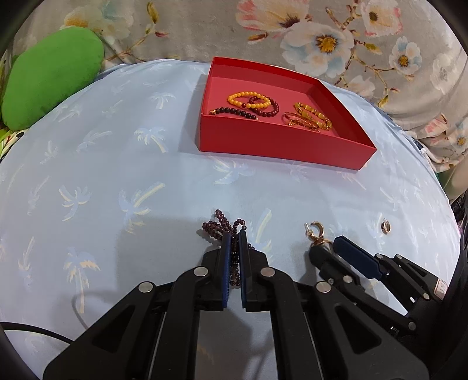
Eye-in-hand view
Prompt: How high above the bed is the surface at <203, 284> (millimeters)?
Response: 50 millimetres

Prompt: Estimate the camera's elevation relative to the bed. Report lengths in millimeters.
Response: 134 millimetres

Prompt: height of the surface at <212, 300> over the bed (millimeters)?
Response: 55 millimetres

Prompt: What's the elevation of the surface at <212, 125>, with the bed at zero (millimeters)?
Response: 33 millimetres

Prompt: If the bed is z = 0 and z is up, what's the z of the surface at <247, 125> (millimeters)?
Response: 38 millimetres

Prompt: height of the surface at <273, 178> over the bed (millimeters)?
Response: 0 millimetres

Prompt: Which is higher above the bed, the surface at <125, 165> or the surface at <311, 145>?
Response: the surface at <311, 145>

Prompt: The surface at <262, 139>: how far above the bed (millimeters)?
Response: 23 millimetres

